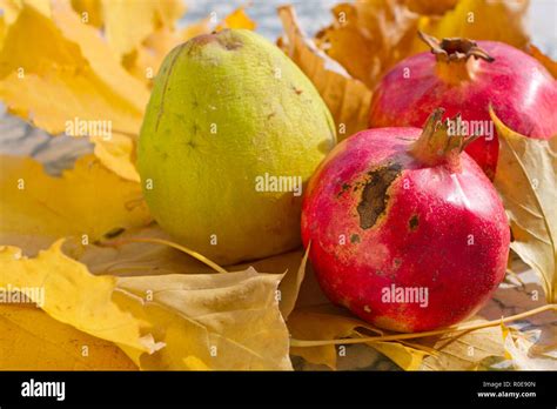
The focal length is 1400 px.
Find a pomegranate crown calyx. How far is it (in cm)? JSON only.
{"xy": [455, 48], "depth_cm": 61.7}
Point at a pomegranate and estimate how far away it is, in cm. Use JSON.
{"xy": [405, 227], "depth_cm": 54.4}
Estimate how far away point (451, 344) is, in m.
0.56
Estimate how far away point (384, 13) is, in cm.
72.1
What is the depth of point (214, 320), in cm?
53.5
